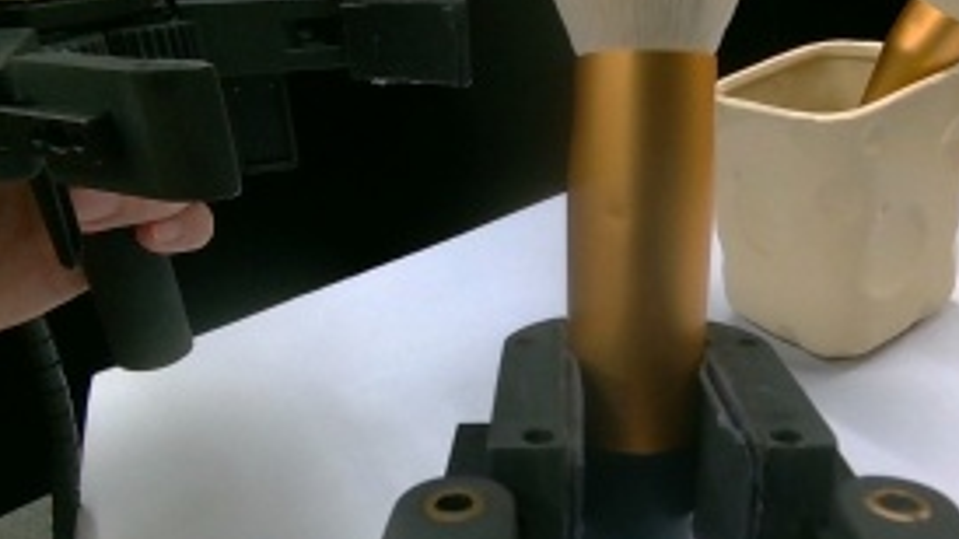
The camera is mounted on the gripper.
Suppose a camera move to centre the cream ceramic cup is too large. Which side of centre will the cream ceramic cup end up on, right or left?
Options: right | left
left
From the viewpoint of someone looking back toward the camera, is the gold ferrule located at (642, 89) right of the cream ceramic cup?
Options: no | yes
yes
Suppose a laser rangefinder on the camera measures both. Which reflection returns sooner, the cream ceramic cup or the gold ferrule?
Options: the cream ceramic cup | the gold ferrule
the gold ferrule
